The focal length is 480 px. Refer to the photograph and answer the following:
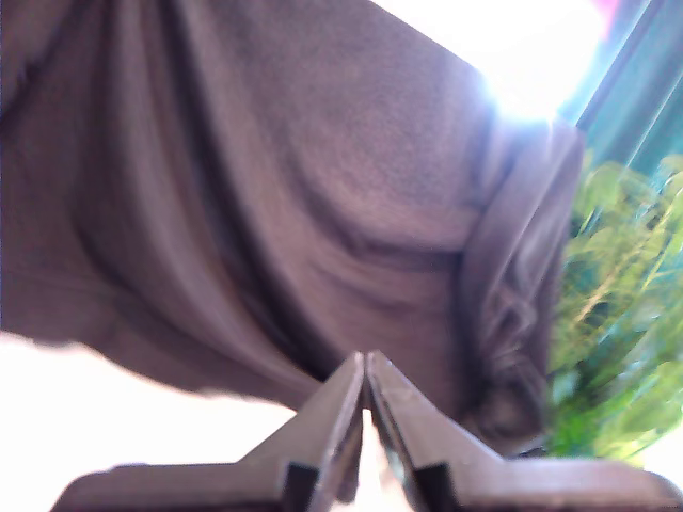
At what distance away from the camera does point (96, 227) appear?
0.447m

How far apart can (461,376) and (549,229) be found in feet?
0.693

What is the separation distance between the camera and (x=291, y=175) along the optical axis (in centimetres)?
49.2

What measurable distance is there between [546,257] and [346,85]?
12.59 inches

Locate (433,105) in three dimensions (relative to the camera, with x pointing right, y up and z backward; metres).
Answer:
(0.099, 0.166, -0.538)

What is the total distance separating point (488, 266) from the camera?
0.585 m

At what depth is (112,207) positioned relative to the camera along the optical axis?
1.441 ft

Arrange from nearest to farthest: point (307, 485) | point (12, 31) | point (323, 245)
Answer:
point (307, 485), point (12, 31), point (323, 245)

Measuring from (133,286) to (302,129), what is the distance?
8.81 inches

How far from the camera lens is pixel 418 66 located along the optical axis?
51.9 cm

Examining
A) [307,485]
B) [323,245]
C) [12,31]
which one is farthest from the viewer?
[323,245]

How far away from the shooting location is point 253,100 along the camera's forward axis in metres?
0.459

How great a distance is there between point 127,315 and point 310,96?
0.277 metres

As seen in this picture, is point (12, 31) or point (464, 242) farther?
point (464, 242)

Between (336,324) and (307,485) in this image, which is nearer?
(307,485)

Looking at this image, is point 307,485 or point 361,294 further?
point 361,294

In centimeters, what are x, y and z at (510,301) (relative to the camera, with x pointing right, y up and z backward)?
(20.2, -5.8, -59.1)

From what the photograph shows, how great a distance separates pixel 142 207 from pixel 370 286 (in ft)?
0.859

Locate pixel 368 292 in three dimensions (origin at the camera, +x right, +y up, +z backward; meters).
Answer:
(0.028, -0.045, -0.565)

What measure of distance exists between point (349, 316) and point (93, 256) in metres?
0.264

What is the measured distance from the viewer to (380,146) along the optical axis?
0.533 meters

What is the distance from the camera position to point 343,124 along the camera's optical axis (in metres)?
0.506

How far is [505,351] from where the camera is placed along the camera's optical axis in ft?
1.959
